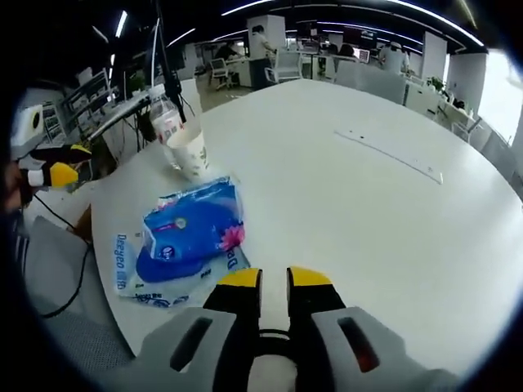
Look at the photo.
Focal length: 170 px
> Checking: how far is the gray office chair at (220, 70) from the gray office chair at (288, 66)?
227.6 centimeters
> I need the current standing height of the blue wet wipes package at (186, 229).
5.2 centimeters
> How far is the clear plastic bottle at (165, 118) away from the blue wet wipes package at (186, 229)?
19.8 centimeters
